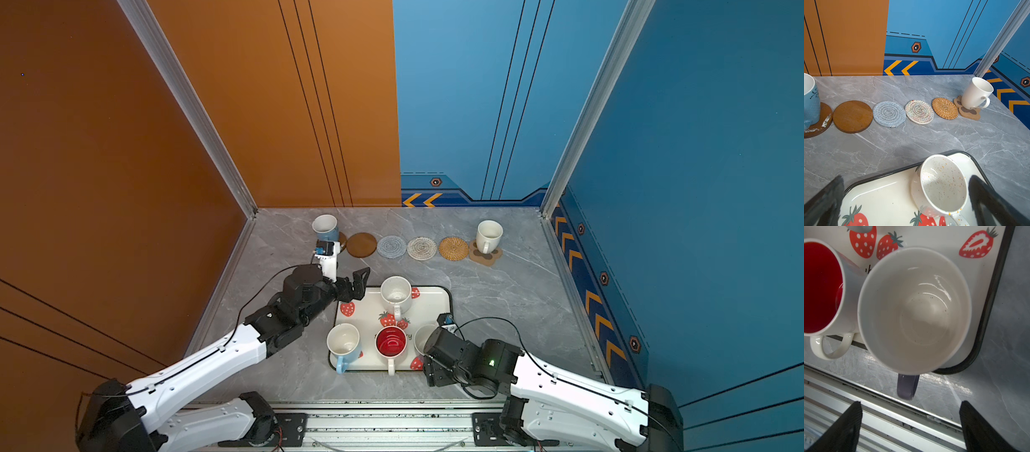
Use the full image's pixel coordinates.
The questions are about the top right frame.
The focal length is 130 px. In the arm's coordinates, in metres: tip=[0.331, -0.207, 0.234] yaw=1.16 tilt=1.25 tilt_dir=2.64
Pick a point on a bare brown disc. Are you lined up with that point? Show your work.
Bare brown disc: pixel (852, 116)
Where the gripper would land if lowered vertically: (878, 220)
Offset right in the image ≈ -0.107 m
Offset up in the image ≈ 0.221 m
Image right, in the arm's axes = (cos(yaw), sin(yaw)) = (cos(1.16), sin(1.16)) = (0.399, 0.917)
Image up, in the arm's axes = (-sin(yaw), cos(yaw)) = (-0.917, 0.399)
Move = offset right * image right + offset up * image up = -0.107 * (0.399, 0.917) + 0.221 * (-0.917, 0.399) = (-0.245, -0.010) m
New position = tip + move = (0.331, -0.207) + (-0.245, -0.010) = (0.086, -0.217) m
Length of the move = sqrt((-0.245)^2 + (-0.010)^2) = 0.245 m
Lined up (within 0.02 m)? 0.245 >= 0.02, so no
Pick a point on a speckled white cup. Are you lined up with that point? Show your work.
Speckled white cup: pixel (943, 187)
Where the gripper would land if lowered vertically: (878, 220)
Offset right in the image ≈ 0.140 m
Offset up in the image ≈ 0.055 m
Image right, in the arm's axes = (cos(yaw), sin(yaw)) = (cos(1.16), sin(1.16)) = (0.399, 0.917)
Image up, in the arm's axes = (-sin(yaw), cos(yaw)) = (-0.917, 0.399)
Move = offset right * image right + offset up * image up = 0.140 * (0.399, 0.917) + 0.055 * (-0.917, 0.399) = (0.005, 0.150) m
New position = tip + move = (0.331, -0.207) + (0.005, 0.150) = (0.336, -0.057) m
Length of the move = sqrt(0.005^2 + 0.150^2) = 0.150 m
Lined up (within 0.02 m)? 0.150 >= 0.02, so no
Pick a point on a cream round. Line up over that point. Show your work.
Cream round: pixel (919, 111)
Where the gripper would land if lowered vertically: (878, 220)
Offset right in the image ≈ 0.103 m
Offset up in the image ≈ 0.283 m
Image right, in the arm's axes = (cos(yaw), sin(yaw)) = (cos(1.16), sin(1.16)) = (0.399, 0.917)
Image up, in the arm's axes = (-sin(yaw), cos(yaw)) = (-0.917, 0.399)
Move = offset right * image right + offset up * image up = 0.103 * (0.399, 0.917) + 0.283 * (-0.917, 0.399) = (-0.218, 0.207) m
New position = tip + move = (0.331, -0.207) + (-0.218, 0.207) = (0.113, 0.000) m
Length of the move = sqrt((-0.218)^2 + 0.207^2) = 0.301 m
Lined up to begin with (within 0.02 m)? 0.301 >= 0.02, so no
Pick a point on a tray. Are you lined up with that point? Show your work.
Tray: pixel (885, 195)
Where the gripper would land if lowered vertically: (878, 220)
Offset right in the image ≈ 0.009 m
Offset up in the image ≈ 0.040 m
Image right, in the arm's axes = (cos(yaw), sin(yaw)) = (cos(1.16), sin(1.16)) = (0.399, 0.917)
Image up, in the arm's axes = (-sin(yaw), cos(yaw)) = (-0.917, 0.399)
Move = offset right * image right + offset up * image up = 0.009 * (0.399, 0.917) + 0.040 * (-0.917, 0.399) = (-0.033, 0.024) m
New position = tip + move = (0.331, -0.207) + (-0.033, 0.024) = (0.298, -0.183) m
Length of the move = sqrt((-0.033)^2 + 0.024^2) = 0.041 m
Lined up (within 0.02 m)? 0.041 >= 0.02, so no
